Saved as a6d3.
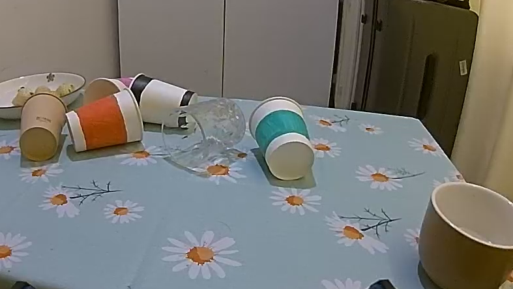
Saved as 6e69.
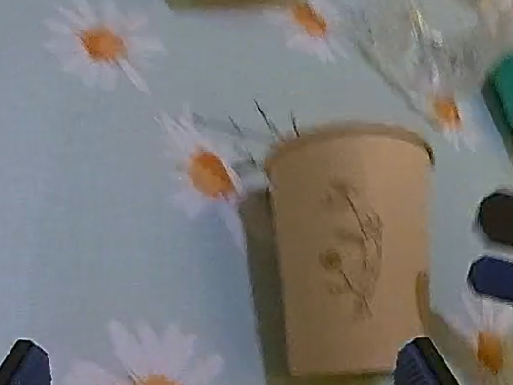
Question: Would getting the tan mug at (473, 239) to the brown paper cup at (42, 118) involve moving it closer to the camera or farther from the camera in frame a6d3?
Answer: Farther.

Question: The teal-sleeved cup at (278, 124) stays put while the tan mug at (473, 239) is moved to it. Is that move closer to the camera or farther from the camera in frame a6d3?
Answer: Farther.

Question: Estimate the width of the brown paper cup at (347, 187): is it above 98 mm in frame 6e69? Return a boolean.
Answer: False

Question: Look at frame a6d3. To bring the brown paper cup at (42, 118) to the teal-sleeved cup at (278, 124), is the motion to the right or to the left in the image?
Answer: Right.

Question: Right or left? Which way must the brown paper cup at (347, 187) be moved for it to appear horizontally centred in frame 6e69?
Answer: Left.

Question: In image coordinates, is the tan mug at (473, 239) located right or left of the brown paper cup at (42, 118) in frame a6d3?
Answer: Right.

